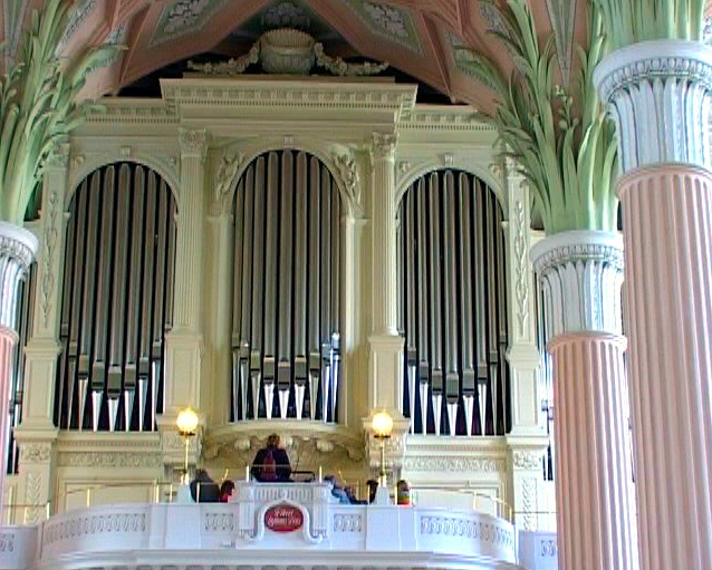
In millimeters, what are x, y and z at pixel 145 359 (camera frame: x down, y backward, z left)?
(1231, -25152, 3464)

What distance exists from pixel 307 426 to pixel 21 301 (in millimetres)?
5432

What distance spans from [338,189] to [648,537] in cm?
1278

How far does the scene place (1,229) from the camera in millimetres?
20561

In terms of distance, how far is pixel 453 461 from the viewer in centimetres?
2494

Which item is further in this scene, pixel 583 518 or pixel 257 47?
pixel 257 47

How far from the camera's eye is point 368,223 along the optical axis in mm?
26047

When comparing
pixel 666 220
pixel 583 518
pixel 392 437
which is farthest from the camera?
pixel 392 437

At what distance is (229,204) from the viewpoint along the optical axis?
26.1m

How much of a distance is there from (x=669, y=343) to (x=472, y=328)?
1065cm

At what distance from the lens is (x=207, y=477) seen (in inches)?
842

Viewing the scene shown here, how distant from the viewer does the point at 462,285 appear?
25841 mm

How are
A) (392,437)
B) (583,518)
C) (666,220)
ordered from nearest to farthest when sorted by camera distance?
(666,220) < (583,518) < (392,437)

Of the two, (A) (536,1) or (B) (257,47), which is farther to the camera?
(B) (257,47)

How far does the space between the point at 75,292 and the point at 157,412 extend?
252 centimetres

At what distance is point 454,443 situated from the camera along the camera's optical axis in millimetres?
24969

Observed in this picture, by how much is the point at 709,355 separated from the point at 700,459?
1.05m

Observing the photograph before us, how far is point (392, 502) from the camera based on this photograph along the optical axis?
21.3 meters

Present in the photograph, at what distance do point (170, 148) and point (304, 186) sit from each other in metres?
2.45

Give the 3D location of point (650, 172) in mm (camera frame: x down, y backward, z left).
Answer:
(-1156, -15698, -3016)

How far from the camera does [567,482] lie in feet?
64.8

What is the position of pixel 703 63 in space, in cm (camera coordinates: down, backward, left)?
(-232, -1599, -363)

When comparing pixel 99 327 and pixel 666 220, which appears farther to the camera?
pixel 99 327
